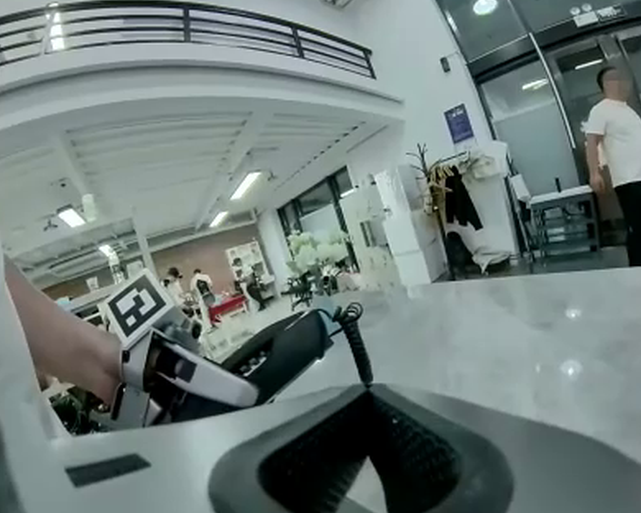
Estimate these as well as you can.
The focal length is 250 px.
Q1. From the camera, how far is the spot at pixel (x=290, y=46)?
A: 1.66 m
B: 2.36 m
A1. B

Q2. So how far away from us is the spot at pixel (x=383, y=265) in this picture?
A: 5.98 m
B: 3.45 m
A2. B

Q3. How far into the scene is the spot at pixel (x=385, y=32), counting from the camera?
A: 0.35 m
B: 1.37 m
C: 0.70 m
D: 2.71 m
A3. D

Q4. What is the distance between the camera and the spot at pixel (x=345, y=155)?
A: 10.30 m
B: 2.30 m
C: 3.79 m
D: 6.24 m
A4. C

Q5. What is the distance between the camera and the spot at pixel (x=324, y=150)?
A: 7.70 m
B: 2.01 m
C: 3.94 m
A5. C

